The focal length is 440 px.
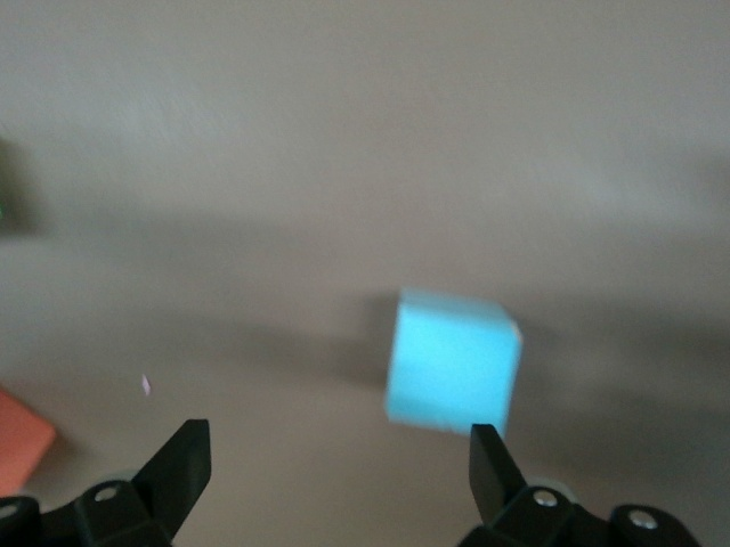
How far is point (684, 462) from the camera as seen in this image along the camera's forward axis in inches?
11.21

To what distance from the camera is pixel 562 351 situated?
0.280 m

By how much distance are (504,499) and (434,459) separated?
0.195 metres

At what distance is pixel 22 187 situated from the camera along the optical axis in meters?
0.290

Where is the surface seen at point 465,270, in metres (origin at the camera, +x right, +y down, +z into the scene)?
(0.061, -0.005, 0.277)

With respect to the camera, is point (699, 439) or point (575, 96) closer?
point (575, 96)

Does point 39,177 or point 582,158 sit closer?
point 582,158

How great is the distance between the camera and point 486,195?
27.0cm

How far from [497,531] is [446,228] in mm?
206

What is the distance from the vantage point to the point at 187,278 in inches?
11.46

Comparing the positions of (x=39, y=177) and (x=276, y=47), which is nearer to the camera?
(x=276, y=47)

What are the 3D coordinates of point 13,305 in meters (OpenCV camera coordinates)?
(-0.246, 0.019, 0.303)

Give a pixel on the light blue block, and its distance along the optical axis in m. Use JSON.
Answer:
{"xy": [453, 362], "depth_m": 0.223}

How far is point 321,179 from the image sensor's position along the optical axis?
275mm

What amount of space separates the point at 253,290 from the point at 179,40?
16.1cm

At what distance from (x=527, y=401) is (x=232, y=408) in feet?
0.649

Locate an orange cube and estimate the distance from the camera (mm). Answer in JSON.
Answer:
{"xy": [17, 439], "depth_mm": 297}

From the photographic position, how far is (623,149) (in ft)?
0.852

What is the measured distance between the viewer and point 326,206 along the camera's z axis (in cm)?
27.8
